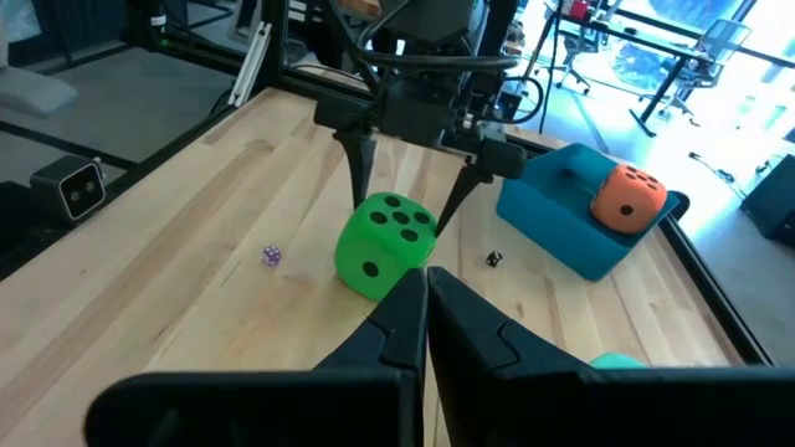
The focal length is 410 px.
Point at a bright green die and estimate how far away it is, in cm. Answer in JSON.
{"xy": [388, 237], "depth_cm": 35.5}
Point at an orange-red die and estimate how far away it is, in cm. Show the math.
Pixel: (627, 203)
Endpoints: (611, 227), (647, 174)
Apparent size = sqrt((647 - 611)**2 + (227 - 174)**2) = 64 px
Actual size ~ 9.5 cm
Distance from the camera = focal length * actual size / apparent size = 410 * 9.5 / 64 = 60.9 cm
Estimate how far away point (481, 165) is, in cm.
33.4
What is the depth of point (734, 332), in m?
0.49
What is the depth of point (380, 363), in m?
0.06
